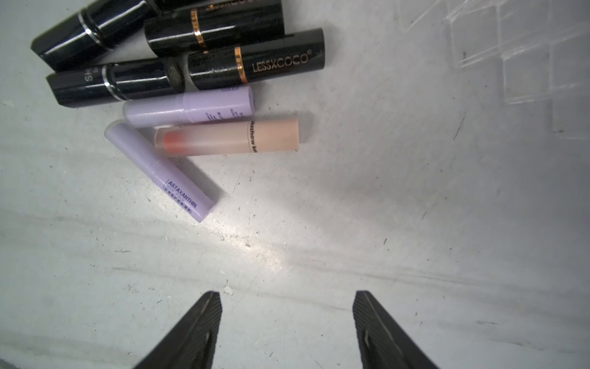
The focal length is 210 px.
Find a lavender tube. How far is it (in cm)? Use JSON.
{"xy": [162, 172], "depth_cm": 13.8}
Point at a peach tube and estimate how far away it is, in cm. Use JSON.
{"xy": [228, 137], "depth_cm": 13.2}
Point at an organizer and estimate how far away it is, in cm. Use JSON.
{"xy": [510, 53], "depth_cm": 12.6}
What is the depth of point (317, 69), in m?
0.124
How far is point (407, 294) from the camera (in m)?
0.163
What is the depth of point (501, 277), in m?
0.156
